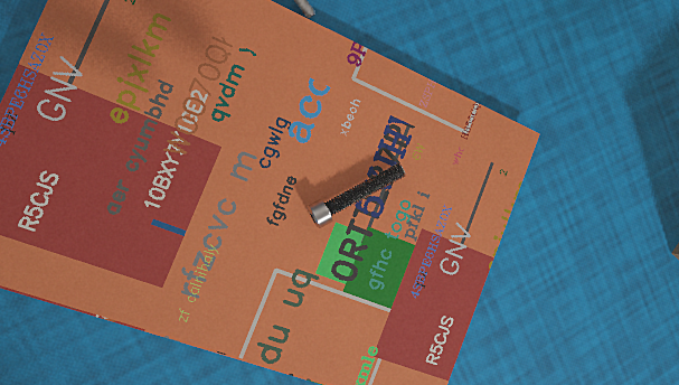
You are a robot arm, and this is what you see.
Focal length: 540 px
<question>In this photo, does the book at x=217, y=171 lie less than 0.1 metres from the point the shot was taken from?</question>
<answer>no</answer>
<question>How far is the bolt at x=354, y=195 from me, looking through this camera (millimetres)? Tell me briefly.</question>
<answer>Seen from the camera, the bolt at x=354, y=195 lies at a depth of 193 millimetres.</answer>
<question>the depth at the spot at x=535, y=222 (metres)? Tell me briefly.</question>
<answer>The range from the camera to the spot at x=535, y=222 is 0.224 metres.</answer>
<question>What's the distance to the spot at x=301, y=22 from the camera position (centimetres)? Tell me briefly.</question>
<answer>Looking through the camera, the spot at x=301, y=22 is about 19.5 centimetres away.</answer>
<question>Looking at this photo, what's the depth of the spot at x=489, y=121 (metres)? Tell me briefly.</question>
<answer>From the lens, the spot at x=489, y=121 is about 0.209 metres away.</answer>
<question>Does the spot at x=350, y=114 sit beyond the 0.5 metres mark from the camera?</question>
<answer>no</answer>
